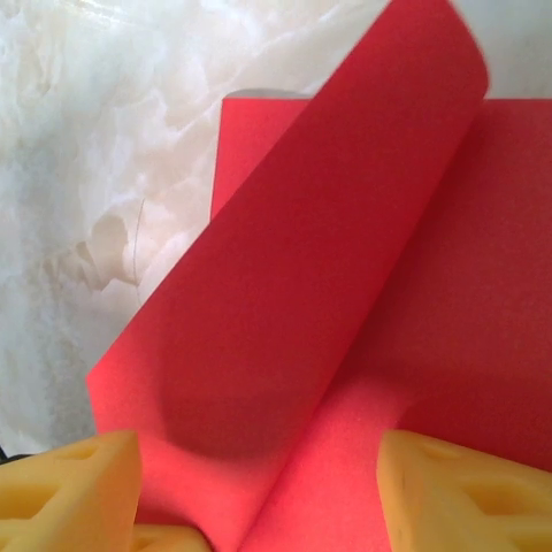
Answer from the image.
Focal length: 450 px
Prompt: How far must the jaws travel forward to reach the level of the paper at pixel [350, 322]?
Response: About 0.7 cm

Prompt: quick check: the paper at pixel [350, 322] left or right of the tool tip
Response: Right

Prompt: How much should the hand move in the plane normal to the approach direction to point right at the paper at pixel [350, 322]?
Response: 1.7 cm to the right / 2.7 cm up

